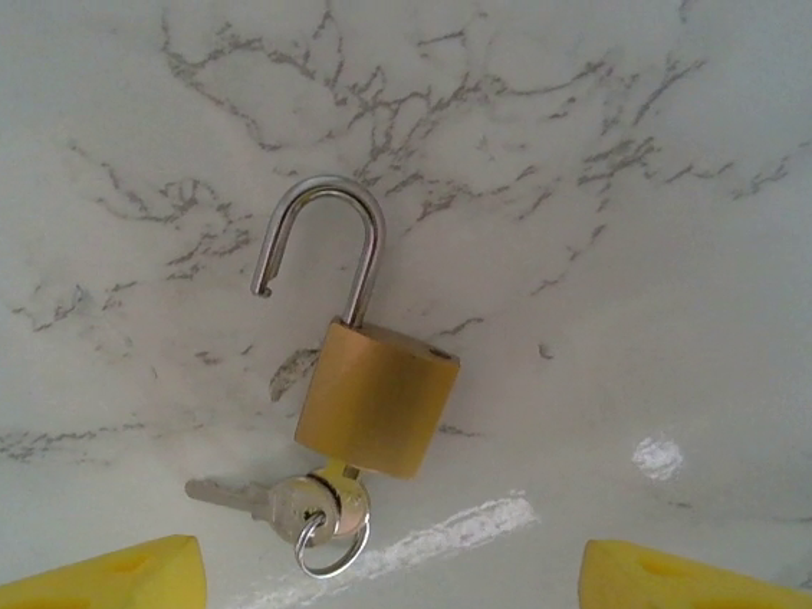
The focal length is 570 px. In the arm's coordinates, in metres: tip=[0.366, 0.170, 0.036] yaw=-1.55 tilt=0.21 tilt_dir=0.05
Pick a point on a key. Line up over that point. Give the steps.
Key: at (341, 503)
Going straight down, the gripper lands at: (394, 496)
Gap right in the image ≈ -0.010 m
Gap up in the image ≈ 0.001 m
Image right, in the arm's axes = (cos(yaw), sin(yaw)) = (cos(-1.55), sin(-1.55)) = (0.021, -1.000)
Image up, in the arm's axes = (-sin(yaw), cos(yaw)) = (1.000, 0.021)
Move = gap right × image right + gap up × image up = -0.010 × (0.021, -1.000) + 0.001 × (1.000, 0.021) = (0.001, 0.010) m
Target = tip + move = (0.366, 0.170) + (0.001, 0.010) = (0.367, 0.180) m
Distance to move = √(0.001² + 0.010²) = 0.010 m
Lined up before moving (within 0.02 m)? 0.010 < 0.02, so yes
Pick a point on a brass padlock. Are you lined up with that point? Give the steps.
Brass padlock: at (375, 395)
Going straight down, the gripper lands at: (394, 496)
Gap right in the image ≈ -0.002 m
Gap up in the image ≈ 0.025 m
Image right, in the arm's axes = (cos(yaw), sin(yaw)) = (cos(-1.55), sin(-1.55)) = (0.021, -1.000)
Image up, in the arm's axes = (-sin(yaw), cos(yaw)) = (1.000, 0.021)
Move = gap right × image right + gap up × image up = -0.002 × (0.021, -1.000) + 0.025 × (1.000, 0.021) = (0.025, 0.003) m
Target = tip + move = (0.366, 0.170) + (0.025, 0.003) = (0.391, 0.173) m
Distance to move = √(0.025² + 0.003²) = 0.025 m
Lined up (within 0.02 m)? 0.025 ≥ 0.02, so no
